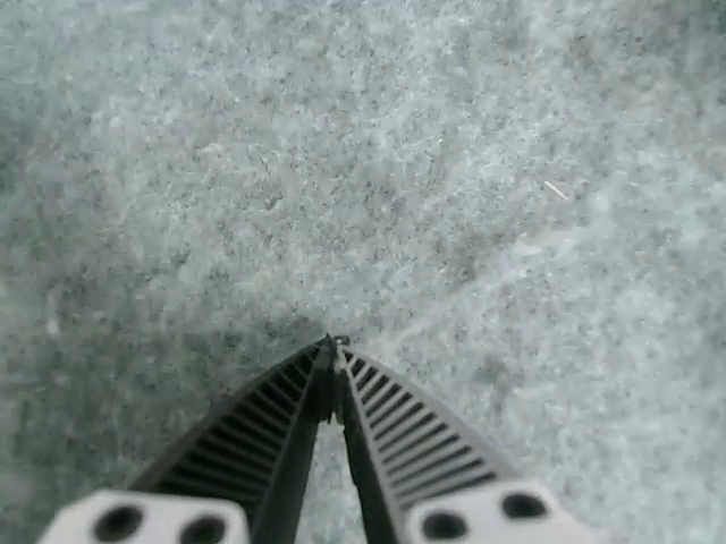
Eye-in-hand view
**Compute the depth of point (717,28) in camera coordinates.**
13.3 cm

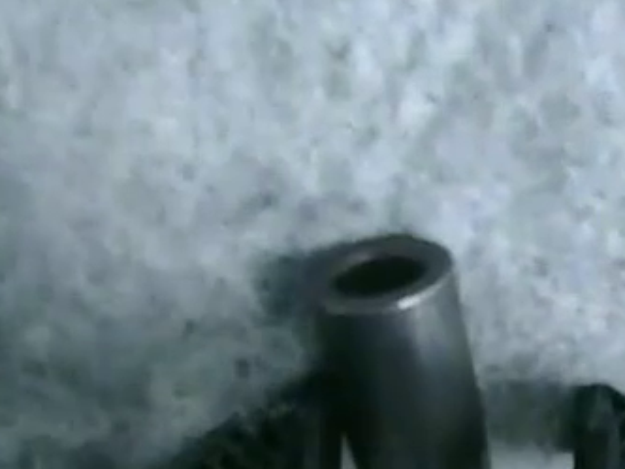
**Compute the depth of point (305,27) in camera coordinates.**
10.6 cm

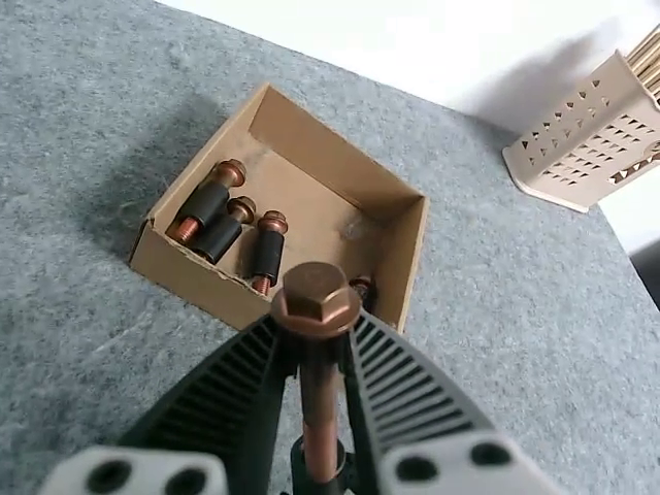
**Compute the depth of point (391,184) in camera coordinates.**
36.8 cm

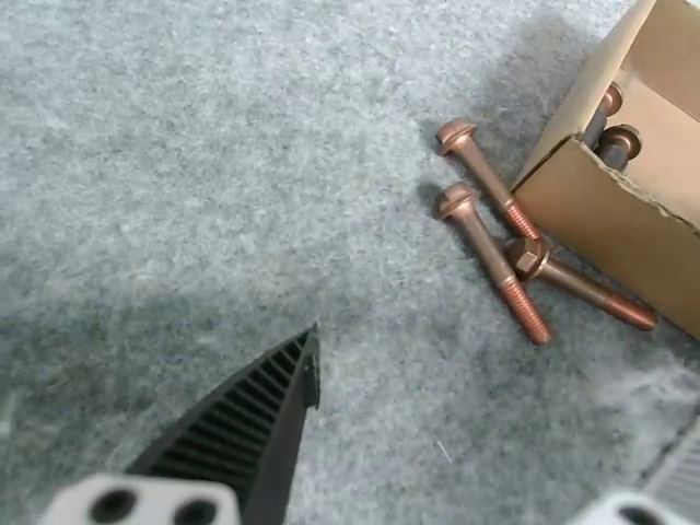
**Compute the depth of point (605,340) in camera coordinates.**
20.4 cm

